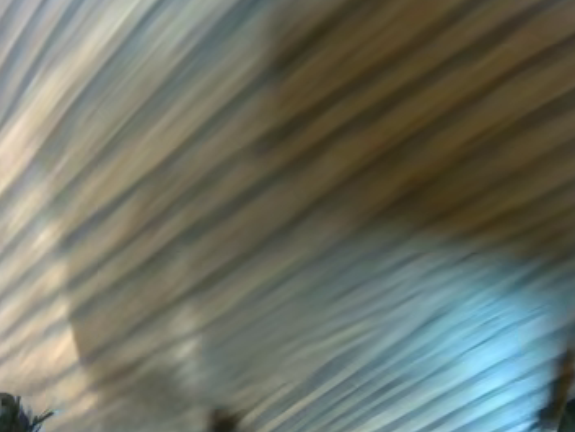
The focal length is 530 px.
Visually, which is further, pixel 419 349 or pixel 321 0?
pixel 419 349

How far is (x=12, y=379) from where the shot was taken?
128 mm

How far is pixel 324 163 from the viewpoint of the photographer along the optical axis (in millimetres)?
86

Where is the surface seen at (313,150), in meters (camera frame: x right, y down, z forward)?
(0.004, -0.010, 0.085)

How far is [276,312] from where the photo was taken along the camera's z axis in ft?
0.333

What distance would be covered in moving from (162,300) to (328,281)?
3.5 centimetres

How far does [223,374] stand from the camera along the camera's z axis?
0.112 m

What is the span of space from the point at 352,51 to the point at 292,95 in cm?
1.1

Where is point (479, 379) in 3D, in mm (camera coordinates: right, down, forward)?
(36, 31, 98)

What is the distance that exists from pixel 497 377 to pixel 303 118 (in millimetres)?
60

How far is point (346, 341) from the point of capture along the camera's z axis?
0.101 meters

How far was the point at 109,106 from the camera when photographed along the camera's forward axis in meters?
0.090

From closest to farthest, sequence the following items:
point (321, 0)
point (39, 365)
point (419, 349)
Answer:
point (321, 0) → point (419, 349) → point (39, 365)

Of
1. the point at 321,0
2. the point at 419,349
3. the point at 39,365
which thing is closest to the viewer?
the point at 321,0

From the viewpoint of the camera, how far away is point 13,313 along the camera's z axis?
118 mm

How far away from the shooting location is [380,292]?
94 mm

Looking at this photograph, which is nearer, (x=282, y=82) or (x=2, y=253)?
(x=282, y=82)

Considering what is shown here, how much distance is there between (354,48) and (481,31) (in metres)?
0.018

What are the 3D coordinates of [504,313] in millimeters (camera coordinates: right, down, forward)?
(38, 17, 91)

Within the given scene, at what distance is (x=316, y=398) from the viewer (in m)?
0.109

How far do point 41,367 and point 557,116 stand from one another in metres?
0.119
